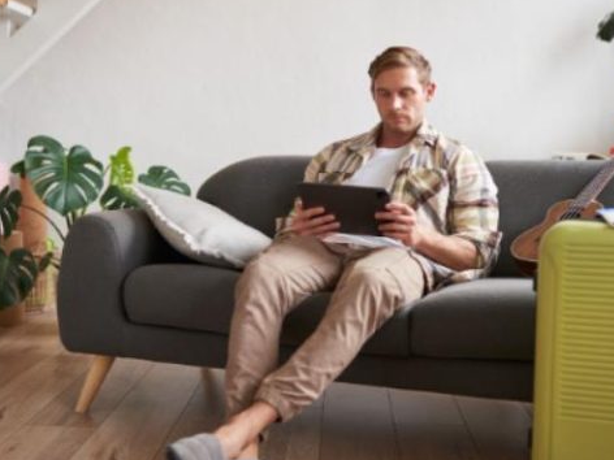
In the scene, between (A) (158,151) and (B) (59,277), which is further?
(A) (158,151)

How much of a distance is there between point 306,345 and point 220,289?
0.42 metres

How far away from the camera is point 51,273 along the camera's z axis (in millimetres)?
4268

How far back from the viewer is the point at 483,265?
7.86ft

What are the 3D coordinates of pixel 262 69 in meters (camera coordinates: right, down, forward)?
(-0.22, -0.79, 4.51)

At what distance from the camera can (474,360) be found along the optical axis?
215 cm

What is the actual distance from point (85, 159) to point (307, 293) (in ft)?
5.21

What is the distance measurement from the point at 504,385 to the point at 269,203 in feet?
3.54

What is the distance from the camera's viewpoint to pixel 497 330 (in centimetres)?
209

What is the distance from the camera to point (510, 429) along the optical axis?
2.50m

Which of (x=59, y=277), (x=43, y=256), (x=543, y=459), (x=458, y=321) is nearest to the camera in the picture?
(x=543, y=459)

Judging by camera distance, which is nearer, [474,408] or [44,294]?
[474,408]

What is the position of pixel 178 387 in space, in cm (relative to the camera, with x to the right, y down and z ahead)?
(-41, 50, 290)

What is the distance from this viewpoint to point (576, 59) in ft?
14.3

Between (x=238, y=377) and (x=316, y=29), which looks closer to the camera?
(x=238, y=377)

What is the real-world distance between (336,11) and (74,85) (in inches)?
53.7

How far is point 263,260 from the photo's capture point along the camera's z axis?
2.25 meters

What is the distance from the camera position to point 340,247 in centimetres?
239

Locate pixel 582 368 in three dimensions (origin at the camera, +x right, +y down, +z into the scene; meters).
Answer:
(0.53, 0.27, 1.75)

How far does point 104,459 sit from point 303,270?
2.16 feet

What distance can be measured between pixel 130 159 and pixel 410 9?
157cm

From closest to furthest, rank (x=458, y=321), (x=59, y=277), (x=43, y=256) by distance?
(x=458, y=321) < (x=59, y=277) < (x=43, y=256)

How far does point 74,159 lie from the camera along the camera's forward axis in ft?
11.5
